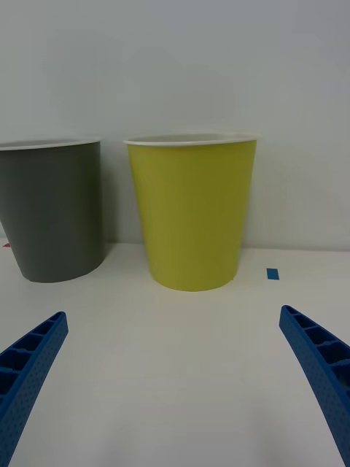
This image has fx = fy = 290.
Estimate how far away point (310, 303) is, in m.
0.42
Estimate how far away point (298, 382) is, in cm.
29.9
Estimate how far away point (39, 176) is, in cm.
42.1
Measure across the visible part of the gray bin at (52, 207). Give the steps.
Actual span ≈ 27.7 cm
Opposite edges: (48, 140), (54, 282)
Apparent span = √((54 - 48)² + (282 - 140)²) = 142 px
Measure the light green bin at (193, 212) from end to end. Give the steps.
Actual span ≈ 29.0 cm
Opposite edges: (190, 133), (190, 291)
Apparent span = 291 - 133 = 158 px
